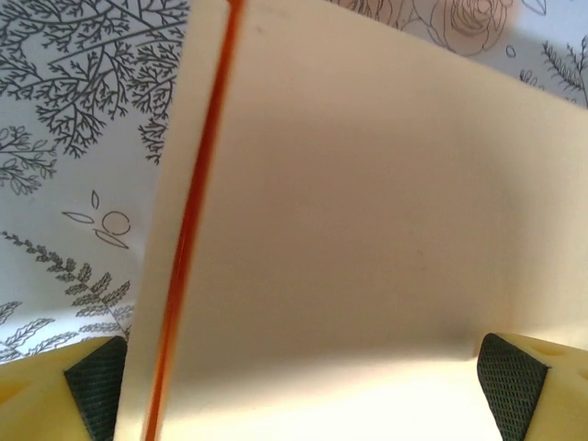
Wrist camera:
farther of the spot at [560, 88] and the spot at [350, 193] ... the spot at [560, 88]
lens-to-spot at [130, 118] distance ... 9.5 centimetres
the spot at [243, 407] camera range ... 10.3 centimetres
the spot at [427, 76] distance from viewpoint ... 10.0 centimetres
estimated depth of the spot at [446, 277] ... 10.5 centimetres
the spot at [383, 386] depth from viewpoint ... 10.7 centimetres
